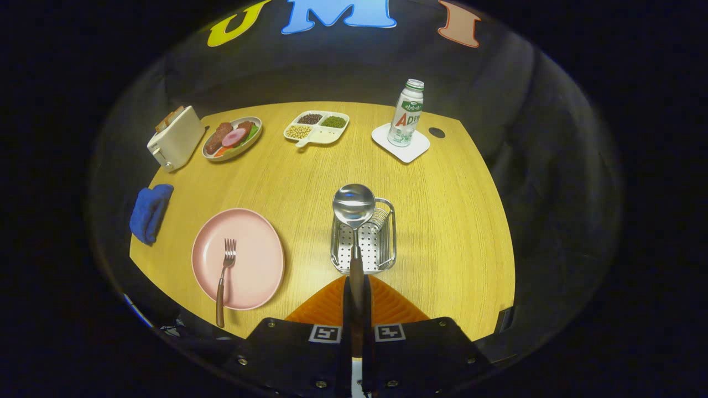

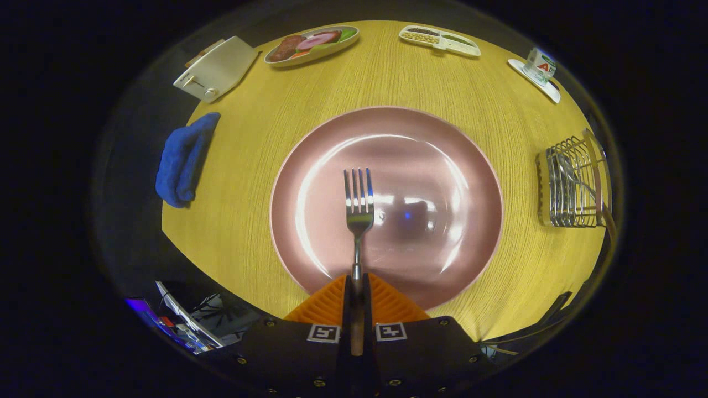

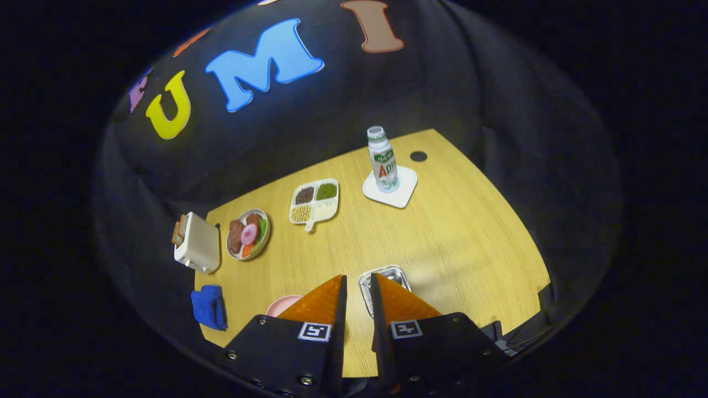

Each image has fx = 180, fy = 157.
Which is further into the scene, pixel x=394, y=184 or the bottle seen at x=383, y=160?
For pixel x=394, y=184 versus the bottle seen at x=383, y=160, the deeper object is pixel x=394, y=184.
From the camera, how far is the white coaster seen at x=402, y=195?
The distance between the camera and the white coaster seen at x=402, y=195 comes out to 45.9 centimeters.
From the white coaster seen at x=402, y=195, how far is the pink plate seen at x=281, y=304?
Going straight from the white coaster seen at x=402, y=195 to the pink plate seen at x=281, y=304 covers 43.7 centimeters.
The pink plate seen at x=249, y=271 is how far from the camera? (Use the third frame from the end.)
Measured from the camera, the pink plate seen at x=249, y=271 is 23.9 centimeters away.
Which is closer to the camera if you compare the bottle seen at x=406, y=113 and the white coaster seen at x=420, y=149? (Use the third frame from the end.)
Out of the bottle seen at x=406, y=113 and the white coaster seen at x=420, y=149, closest to the camera is the bottle.
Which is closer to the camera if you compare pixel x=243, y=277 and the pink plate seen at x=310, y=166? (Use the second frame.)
Pixel x=243, y=277 and the pink plate seen at x=310, y=166 differ in depth, and the closer of them is the pink plate seen at x=310, y=166.
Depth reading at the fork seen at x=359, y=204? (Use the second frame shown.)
The estimated depth of the fork seen at x=359, y=204 from the camera is 15.7 centimeters.
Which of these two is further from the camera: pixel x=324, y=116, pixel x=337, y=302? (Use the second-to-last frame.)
Between pixel x=324, y=116 and pixel x=337, y=302, the object deeper in the scene is pixel x=324, y=116.
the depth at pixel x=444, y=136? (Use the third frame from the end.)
The distance between the lens and pixel x=444, y=136 is 47.8 centimeters.
